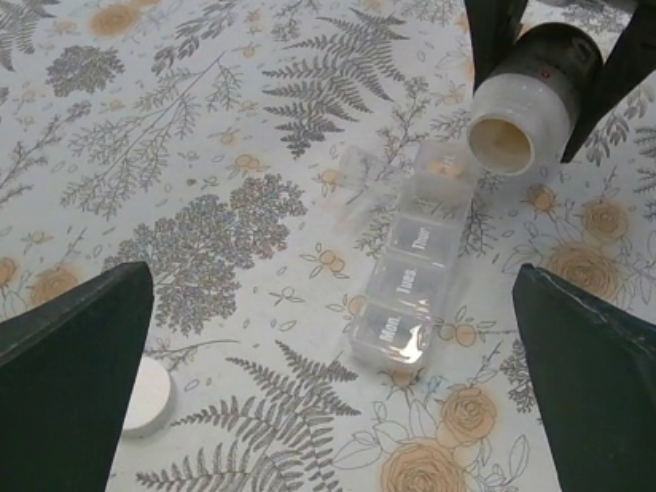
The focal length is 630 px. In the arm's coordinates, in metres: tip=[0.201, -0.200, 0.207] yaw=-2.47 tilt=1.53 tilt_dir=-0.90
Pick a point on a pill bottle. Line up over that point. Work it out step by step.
Pill bottle: at (523, 115)
Spot straight below the gripper: (358, 478)
Offset right in the picture ≈ 0.081 m
Offset up in the picture ≈ 0.131 m
Picture right, in the arm's axes = (cos(yaw), sin(yaw)) = (cos(-2.47), sin(-2.47)) = (-0.783, -0.622)
Picture up, in the arm's axes = (-sin(yaw), cos(yaw)) = (0.622, -0.783)
Move = offset right × picture right + offset up × picture up = 0.081 × (-0.783, -0.622) + 0.131 × (0.622, -0.783) = (0.018, -0.153) m
Goal = tip + move = (0.201, -0.200) + (0.018, -0.153) = (0.219, -0.353) m
Length of the move = √(0.018² + (-0.153)²) = 0.154 m
Lined up to begin with (within 0.02 m)? 0.154 ≥ 0.02, so no
